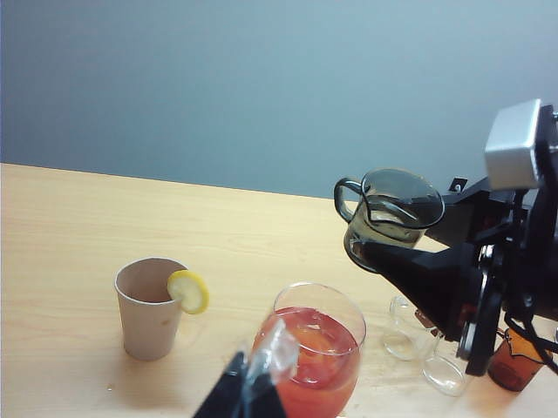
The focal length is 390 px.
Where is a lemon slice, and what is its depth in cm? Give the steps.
Position in the image: (187, 287)
Edges: (172, 273), (206, 308)
Size in the image = √((206 - 172)² + (308 - 273)²) = 49 px
Real size ≈ 4.9 cm
Depth = focal length · real size / size in the image = 390 · 4.9 / 49 = 39.0 cm
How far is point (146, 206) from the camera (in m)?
0.696
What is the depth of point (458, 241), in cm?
30.6
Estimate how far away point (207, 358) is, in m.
0.454
